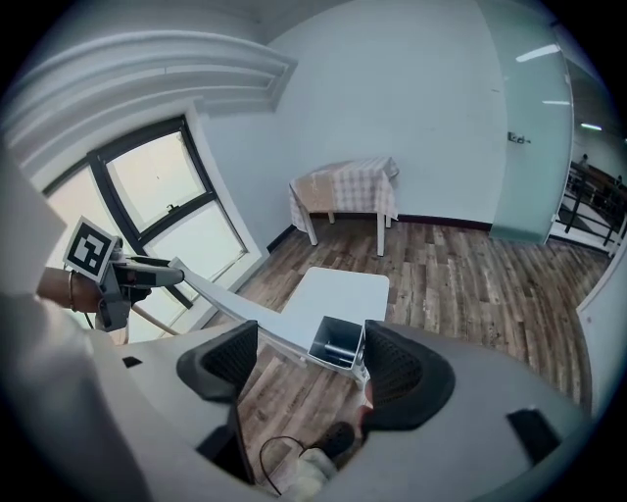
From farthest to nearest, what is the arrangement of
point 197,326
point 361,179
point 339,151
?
point 339,151, point 197,326, point 361,179

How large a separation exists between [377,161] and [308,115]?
0.985 meters

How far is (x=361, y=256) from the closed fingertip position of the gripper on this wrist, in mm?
1317

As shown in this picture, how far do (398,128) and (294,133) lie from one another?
45.60 inches

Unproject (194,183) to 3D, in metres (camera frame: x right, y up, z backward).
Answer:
(-1.184, 0.656, -1.197)

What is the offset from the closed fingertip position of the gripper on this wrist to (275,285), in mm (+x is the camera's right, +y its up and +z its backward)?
(-330, -283, -1220)

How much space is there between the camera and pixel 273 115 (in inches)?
57.44

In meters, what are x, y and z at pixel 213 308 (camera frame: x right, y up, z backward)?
(-0.943, -0.561, -1.209)

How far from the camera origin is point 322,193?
1.147 meters

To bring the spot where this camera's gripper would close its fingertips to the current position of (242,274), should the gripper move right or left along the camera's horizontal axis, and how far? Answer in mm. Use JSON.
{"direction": "left", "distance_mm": 723}

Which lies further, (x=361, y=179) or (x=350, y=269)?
(x=350, y=269)

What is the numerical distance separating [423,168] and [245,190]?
5.797 ft

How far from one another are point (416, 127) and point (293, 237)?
1.805 m

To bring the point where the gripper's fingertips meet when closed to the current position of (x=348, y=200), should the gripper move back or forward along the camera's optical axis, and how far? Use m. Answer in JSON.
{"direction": "forward", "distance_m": 0.966}

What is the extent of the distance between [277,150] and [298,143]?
0.268 metres

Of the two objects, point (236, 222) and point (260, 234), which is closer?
point (236, 222)

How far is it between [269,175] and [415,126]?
5.200 ft

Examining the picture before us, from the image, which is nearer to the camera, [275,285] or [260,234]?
[275,285]

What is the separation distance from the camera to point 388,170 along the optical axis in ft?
3.388

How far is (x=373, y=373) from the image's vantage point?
6.8 centimetres

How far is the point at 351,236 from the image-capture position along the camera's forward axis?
63.65 inches

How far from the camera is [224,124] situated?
1.024 meters

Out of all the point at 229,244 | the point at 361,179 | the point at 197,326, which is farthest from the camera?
the point at 229,244

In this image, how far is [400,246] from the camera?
1.297 meters

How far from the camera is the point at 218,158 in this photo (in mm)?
1073

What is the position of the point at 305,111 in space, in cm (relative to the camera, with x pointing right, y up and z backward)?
(-8.2, 152.7, -130.3)

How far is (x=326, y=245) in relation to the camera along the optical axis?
1610 mm
